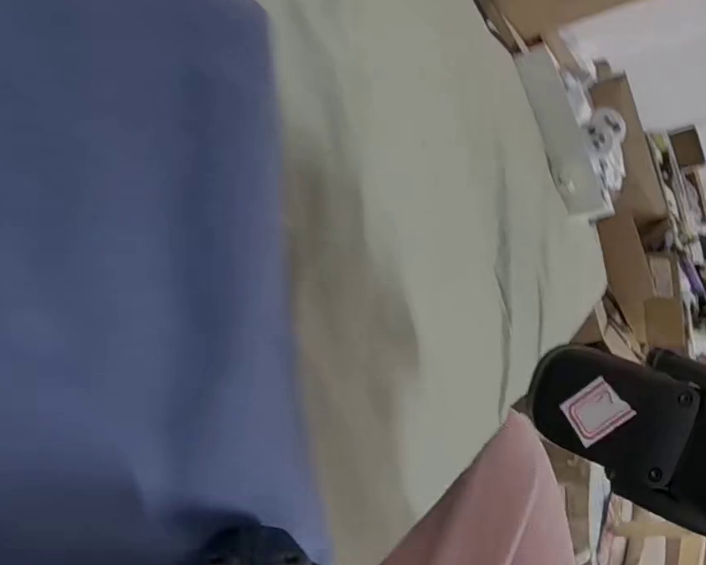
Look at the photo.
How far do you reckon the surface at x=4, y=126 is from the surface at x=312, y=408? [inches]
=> It's about 4.8 inches.
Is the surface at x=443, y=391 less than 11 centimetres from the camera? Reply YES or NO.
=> NO
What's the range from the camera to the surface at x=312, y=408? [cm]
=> I'd say 15.0 centimetres.
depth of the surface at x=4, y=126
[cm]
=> Approximately 8.6 centimetres.
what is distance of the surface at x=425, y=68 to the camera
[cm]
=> Around 32.1 centimetres.
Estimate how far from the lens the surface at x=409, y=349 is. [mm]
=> 209 millimetres or so.
